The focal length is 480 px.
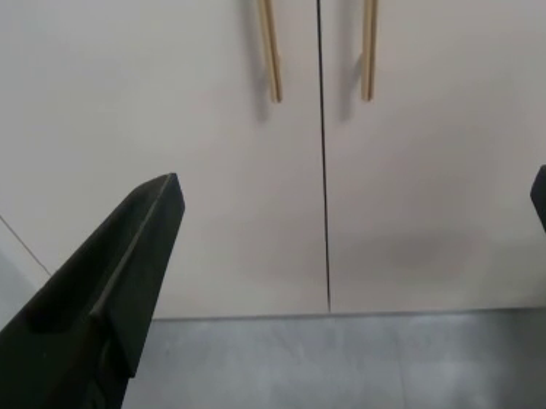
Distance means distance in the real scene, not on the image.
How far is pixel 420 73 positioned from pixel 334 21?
92mm

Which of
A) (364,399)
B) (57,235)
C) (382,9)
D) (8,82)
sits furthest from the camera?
(364,399)

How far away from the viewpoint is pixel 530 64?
393 millimetres

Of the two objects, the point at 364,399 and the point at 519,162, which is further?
the point at 364,399

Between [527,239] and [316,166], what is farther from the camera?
[527,239]

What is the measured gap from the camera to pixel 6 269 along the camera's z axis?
2.130 feet

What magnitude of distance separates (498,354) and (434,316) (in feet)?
0.41

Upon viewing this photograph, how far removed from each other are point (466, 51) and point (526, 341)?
0.60 m

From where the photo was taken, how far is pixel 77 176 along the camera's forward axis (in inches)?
20.56

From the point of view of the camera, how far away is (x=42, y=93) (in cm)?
44.3

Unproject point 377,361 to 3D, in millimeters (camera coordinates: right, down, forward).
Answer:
(178, 266, 781)

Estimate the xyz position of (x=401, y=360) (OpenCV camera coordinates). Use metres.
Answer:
(0.218, 0.264, 0.780)

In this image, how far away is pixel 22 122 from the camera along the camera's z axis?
0.47 m

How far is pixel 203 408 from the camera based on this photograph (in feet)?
2.48

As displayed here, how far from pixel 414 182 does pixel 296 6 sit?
0.24 metres

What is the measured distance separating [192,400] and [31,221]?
0.38 metres

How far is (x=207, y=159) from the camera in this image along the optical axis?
49.7 centimetres

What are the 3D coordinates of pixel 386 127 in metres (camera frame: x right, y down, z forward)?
(0.112, -0.076, 0.456)

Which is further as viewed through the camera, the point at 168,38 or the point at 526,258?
the point at 526,258

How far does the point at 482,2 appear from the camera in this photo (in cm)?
35.4

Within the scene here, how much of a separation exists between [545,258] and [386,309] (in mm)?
244

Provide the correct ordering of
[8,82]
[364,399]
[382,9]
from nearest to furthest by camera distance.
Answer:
[382,9]
[8,82]
[364,399]

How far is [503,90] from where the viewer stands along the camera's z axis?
415 mm
